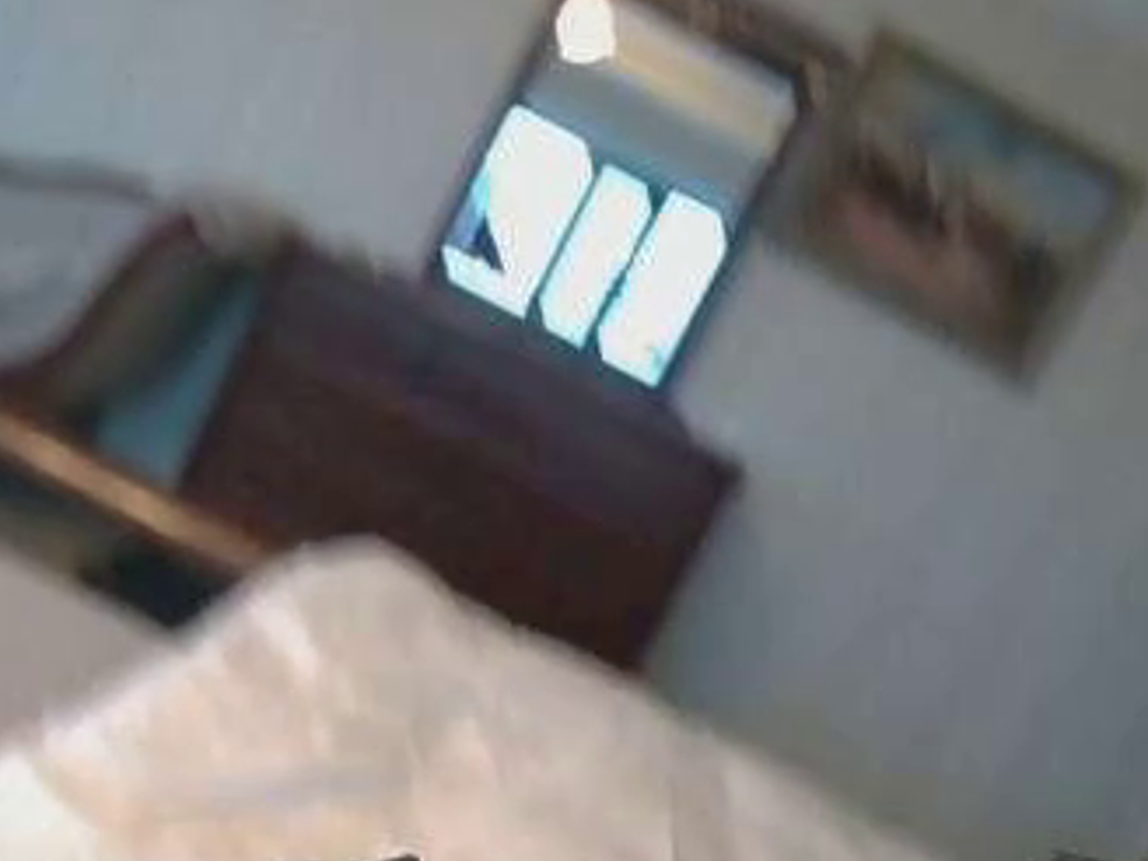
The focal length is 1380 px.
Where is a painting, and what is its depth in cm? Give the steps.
Position in the image: (957, 208)
Endpoints: (827, 131), (1084, 281)
Size in the image = √((1084 - 827)² + (281 - 131)²) = 298 px
True size ≈ 76.6 cm
Depth = focal length × true size / size in the image = 1380 × 76.6 / 298 = 354.7 cm
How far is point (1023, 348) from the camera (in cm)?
356.9
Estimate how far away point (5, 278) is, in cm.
285.4
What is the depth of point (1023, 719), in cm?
372.8
